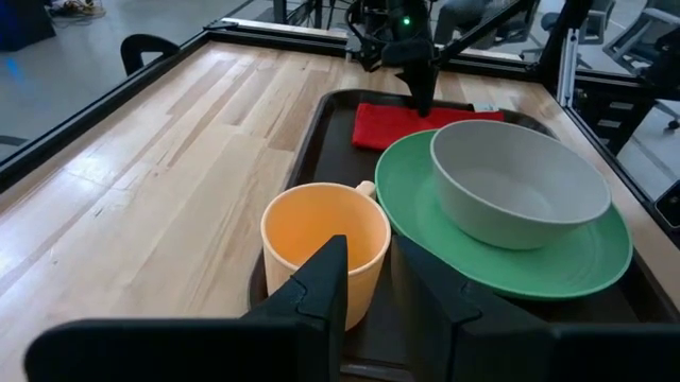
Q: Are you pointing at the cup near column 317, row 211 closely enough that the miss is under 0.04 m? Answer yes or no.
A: No
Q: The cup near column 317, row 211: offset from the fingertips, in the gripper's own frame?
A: Left 0.031 m, then down 0.049 m, then forward 0.151 m
